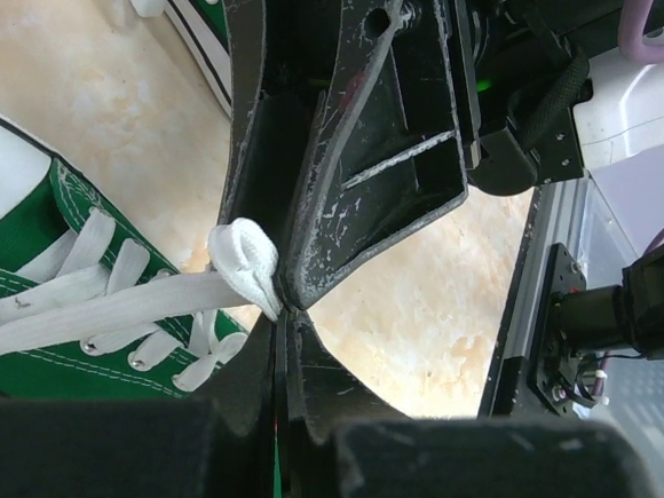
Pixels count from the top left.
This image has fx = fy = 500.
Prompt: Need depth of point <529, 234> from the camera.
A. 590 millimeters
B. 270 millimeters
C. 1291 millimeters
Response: A. 590 millimeters

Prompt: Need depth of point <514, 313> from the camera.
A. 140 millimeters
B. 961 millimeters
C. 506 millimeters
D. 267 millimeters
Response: C. 506 millimeters

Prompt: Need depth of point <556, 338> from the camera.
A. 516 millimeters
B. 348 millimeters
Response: A. 516 millimeters

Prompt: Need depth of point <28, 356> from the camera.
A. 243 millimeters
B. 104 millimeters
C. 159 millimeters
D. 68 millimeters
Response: C. 159 millimeters

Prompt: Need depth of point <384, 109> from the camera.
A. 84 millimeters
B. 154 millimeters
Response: B. 154 millimeters

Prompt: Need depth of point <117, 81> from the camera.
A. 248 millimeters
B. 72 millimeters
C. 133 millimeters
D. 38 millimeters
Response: A. 248 millimeters

